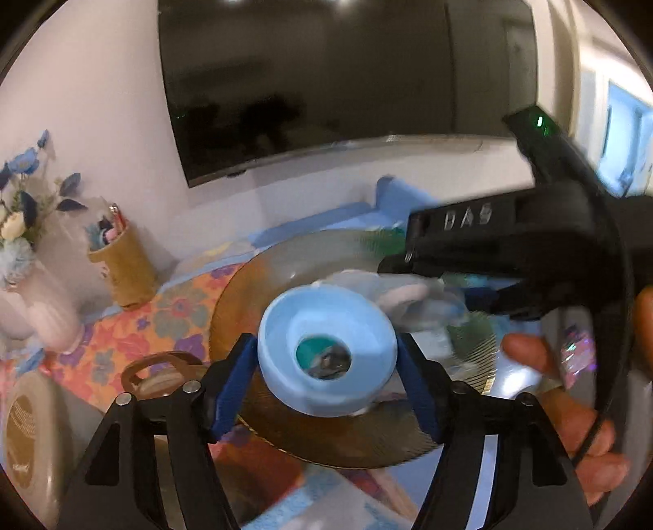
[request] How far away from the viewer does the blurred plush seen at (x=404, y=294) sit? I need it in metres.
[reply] 0.141 metres from the camera.
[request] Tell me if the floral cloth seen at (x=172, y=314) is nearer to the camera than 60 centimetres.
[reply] Yes
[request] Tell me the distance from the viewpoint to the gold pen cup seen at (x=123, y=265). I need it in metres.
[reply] Estimated at 0.280 metres.
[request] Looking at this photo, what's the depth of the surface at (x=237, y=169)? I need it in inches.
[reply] Maybe 11.1 inches.
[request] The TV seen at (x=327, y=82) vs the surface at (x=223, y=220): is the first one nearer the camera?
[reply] Yes
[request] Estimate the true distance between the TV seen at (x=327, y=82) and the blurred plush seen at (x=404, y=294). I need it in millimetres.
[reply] approx 282 millimetres
